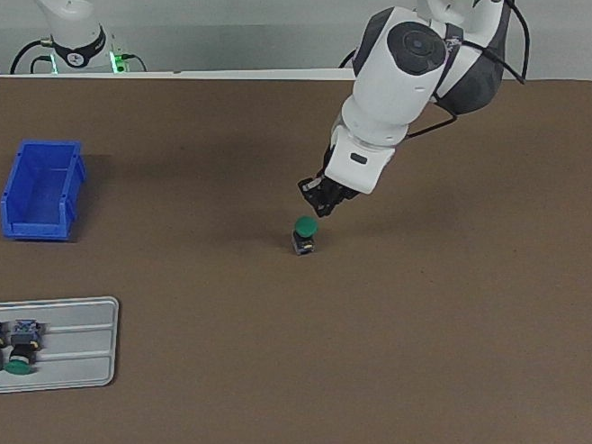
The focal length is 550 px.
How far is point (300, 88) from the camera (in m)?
1.234
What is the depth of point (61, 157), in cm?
105.3
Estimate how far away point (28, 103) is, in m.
1.191
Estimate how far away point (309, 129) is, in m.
1.159
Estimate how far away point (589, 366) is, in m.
0.879
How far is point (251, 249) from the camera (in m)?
0.995
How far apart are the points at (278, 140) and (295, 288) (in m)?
0.332
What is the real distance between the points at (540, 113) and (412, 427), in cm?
74.6
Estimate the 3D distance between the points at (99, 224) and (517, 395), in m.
0.751
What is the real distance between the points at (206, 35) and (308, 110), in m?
0.861
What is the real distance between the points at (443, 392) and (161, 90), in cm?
81.2
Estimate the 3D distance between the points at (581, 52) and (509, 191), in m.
1.310
